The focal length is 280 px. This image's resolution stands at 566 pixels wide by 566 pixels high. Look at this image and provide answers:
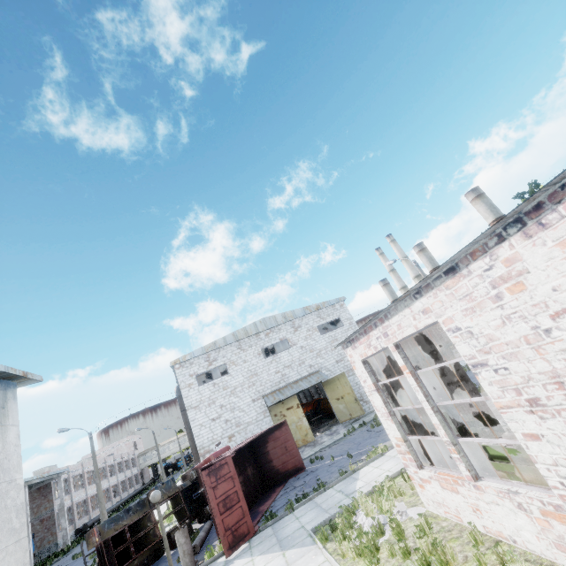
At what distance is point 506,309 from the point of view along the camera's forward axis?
4270mm

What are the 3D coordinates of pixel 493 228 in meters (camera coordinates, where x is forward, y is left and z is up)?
(3.93, -2.92, 0.76)

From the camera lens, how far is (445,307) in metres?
5.27

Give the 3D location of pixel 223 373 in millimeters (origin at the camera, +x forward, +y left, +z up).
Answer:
(39000, 8227, -12492)

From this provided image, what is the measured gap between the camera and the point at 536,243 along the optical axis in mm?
3668

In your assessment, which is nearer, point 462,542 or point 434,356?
point 462,542

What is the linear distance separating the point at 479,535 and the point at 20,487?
1113 centimetres

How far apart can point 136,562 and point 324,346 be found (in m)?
20.3

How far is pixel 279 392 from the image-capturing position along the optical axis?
25703mm

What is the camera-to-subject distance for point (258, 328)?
28344 millimetres

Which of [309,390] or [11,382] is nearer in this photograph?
[11,382]

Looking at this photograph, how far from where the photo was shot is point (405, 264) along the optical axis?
79.8 m

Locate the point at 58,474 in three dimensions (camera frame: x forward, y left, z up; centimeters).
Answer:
(3469, 2748, -2347)

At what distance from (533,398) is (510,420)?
72 centimetres

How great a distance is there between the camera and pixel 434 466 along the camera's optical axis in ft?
24.5

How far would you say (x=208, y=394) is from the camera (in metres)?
25.1

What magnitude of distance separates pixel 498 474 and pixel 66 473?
52577 mm

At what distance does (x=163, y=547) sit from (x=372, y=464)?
11696 mm

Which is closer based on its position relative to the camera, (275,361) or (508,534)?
(508,534)

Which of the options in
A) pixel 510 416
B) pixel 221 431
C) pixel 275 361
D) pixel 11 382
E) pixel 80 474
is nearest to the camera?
pixel 510 416

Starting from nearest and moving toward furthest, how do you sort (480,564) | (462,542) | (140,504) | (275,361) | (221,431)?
1. (480,564)
2. (462,542)
3. (140,504)
4. (221,431)
5. (275,361)

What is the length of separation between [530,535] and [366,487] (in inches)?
279

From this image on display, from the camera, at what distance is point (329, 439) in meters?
23.3
